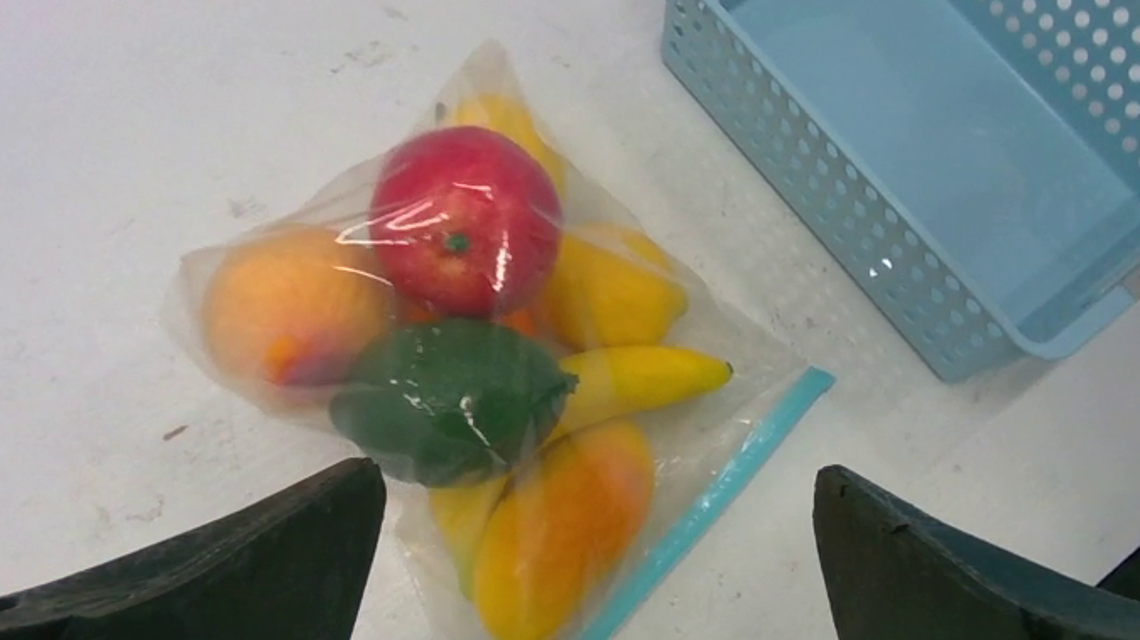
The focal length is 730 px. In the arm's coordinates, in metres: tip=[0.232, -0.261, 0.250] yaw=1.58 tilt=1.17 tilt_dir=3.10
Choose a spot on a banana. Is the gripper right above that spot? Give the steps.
Banana: pixel (644, 380)
Going straight down, the gripper lands at: (565, 543)
Error right in the image ≈ 0.035 m
Error up in the image ≈ 0.077 m
Image right, in the arm's axes = (cos(yaw), sin(yaw)) = (cos(1.58), sin(1.58)) = (-0.009, 1.000)
Image up, in the arm's axes = (-sin(yaw), cos(yaw)) = (-1.000, -0.009)
Move = error right × image right + error up × image up = 0.035 × (-0.009, 1.000) + 0.077 × (-1.000, -0.009) = (-0.077, 0.034) m
Goal = tip + move = (0.232, -0.261) + (-0.077, 0.034) = (0.155, -0.227) m
Length of the move = √((-0.077)² + 0.034²) = 0.084 m
Lined up (within 0.02 m)? 0.084 ≥ 0.02, so no
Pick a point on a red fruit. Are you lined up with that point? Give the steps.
Red fruit: pixel (463, 215)
Going straight down, the gripper lands at: (565, 543)
Error right in the image ≈ -0.043 m
Error up in the image ≈ 0.110 m
Image right, in the arm's axes = (cos(yaw), sin(yaw)) = (cos(1.58), sin(1.58)) = (-0.009, 1.000)
Image up, in the arm's axes = (-sin(yaw), cos(yaw)) = (-1.000, -0.009)
Move = error right × image right + error up × image up = -0.043 × (-0.009, 1.000) + 0.110 × (-1.000, -0.009) = (-0.110, -0.044) m
Goal = tip + move = (0.232, -0.261) + (-0.110, -0.044) = (0.122, -0.305) m
Length of the move = √((-0.110)² + (-0.044)²) = 0.118 m
Lined up (within 0.02 m)? 0.118 ≥ 0.02, so no
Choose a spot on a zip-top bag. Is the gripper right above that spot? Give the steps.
Zip-top bag: pixel (703, 434)
Going straight down, the gripper lands at: (565, 543)
Error right in the image ≈ 0.076 m
Error up in the image ≈ 0.064 m
Image right, in the arm's axes = (cos(yaw), sin(yaw)) = (cos(1.58), sin(1.58)) = (-0.009, 1.000)
Image up, in the arm's axes = (-sin(yaw), cos(yaw)) = (-1.000, -0.009)
Move = error right × image right + error up × image up = 0.076 × (-0.009, 1.000) + 0.064 × (-1.000, -0.009) = (-0.065, 0.075) m
Goal = tip + move = (0.232, -0.261) + (-0.065, 0.075) = (0.167, -0.186) m
Length of the move = √((-0.065)² + 0.075²) = 0.099 m
Lined up (within 0.02 m)? 0.099 ≥ 0.02, so no
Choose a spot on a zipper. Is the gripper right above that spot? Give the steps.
Zipper: pixel (669, 536)
Going straight down, the gripper lands at: (565, 543)
Error right in the image ≈ 0.052 m
Error up in the image ≈ 0.008 m
Image right, in the arm's axes = (cos(yaw), sin(yaw)) = (cos(1.58), sin(1.58)) = (-0.009, 1.000)
Image up, in the arm's axes = (-sin(yaw), cos(yaw)) = (-1.000, -0.009)
Move = error right × image right + error up × image up = 0.052 × (-0.009, 1.000) + 0.008 × (-1.000, -0.009) = (-0.008, 0.052) m
Goal = tip + move = (0.232, -0.261) + (-0.008, 0.052) = (0.224, -0.209) m
Length of the move = √((-0.008)² + 0.052²) = 0.053 m
Lined up (within 0.02 m)? 0.053 ≥ 0.02, so no
